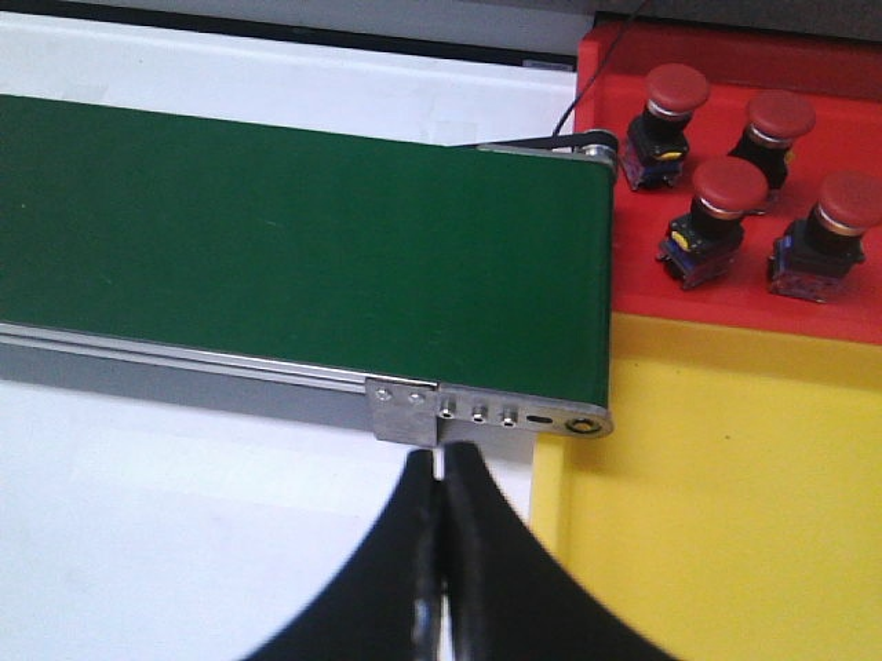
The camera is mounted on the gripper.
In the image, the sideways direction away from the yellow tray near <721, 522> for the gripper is left.
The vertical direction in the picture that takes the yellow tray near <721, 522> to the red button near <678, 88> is up.
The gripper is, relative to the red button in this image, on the left.
